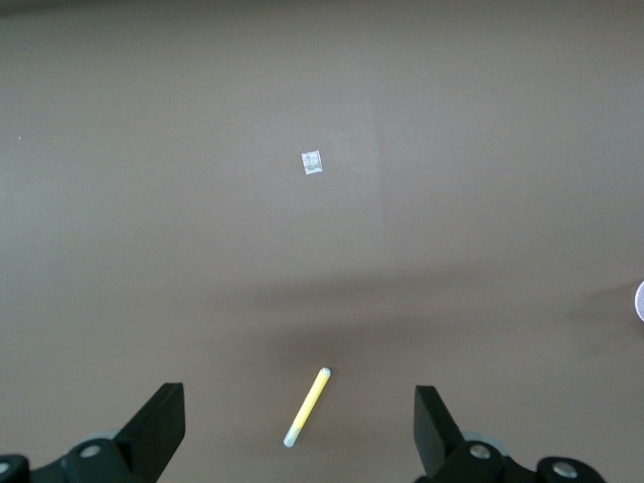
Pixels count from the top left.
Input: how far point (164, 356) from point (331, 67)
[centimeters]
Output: About 48.0 cm, straight-line.
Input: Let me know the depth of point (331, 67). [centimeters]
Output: Close to 52.5 cm.
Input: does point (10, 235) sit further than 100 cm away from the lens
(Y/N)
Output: N
